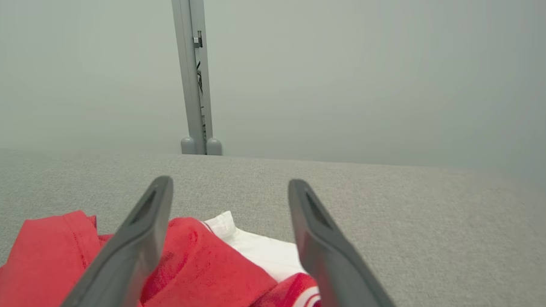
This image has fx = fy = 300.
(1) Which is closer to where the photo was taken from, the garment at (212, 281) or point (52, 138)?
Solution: The garment at (212, 281)
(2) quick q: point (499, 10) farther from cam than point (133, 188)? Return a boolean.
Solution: True
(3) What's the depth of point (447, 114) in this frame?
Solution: 0.684m
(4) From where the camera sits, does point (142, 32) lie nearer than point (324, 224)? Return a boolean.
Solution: False
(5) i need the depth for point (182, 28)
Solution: 0.626m
